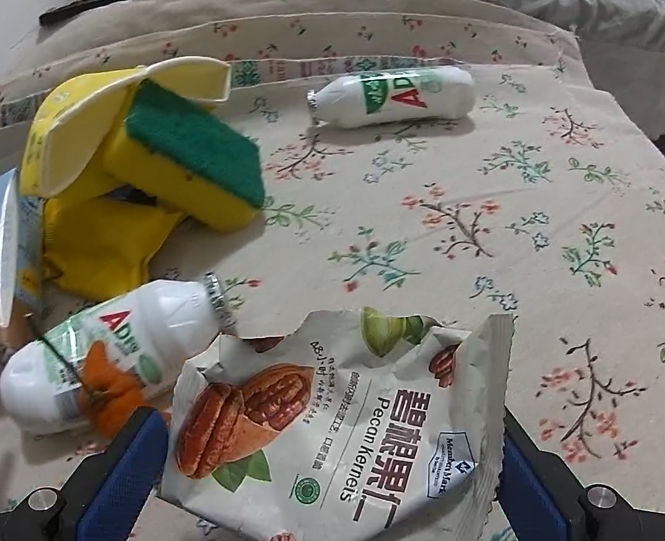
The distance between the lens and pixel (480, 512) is 0.083 m.
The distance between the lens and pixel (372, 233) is 0.220 m.
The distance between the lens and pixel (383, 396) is 0.106 m.
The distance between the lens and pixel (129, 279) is 0.194 m.
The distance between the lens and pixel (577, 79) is 0.329 m.
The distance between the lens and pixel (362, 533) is 0.085 m.
